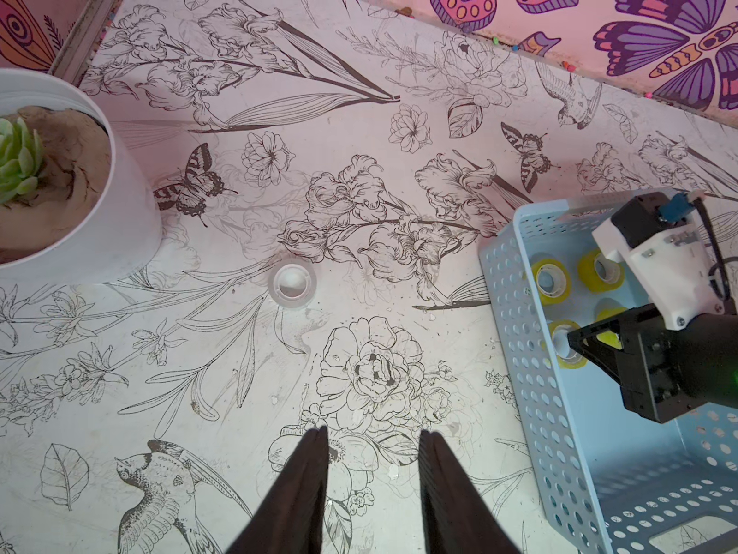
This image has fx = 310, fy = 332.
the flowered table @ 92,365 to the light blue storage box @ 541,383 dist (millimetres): 397
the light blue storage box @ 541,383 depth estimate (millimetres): 278
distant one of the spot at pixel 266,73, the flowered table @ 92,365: spot at pixel 266,73
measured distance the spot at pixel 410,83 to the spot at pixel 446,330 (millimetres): 299
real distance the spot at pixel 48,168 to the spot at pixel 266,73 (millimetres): 243
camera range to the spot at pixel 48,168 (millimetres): 212
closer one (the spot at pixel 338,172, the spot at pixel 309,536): spot at pixel 309,536
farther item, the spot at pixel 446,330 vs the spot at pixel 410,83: spot at pixel 410,83
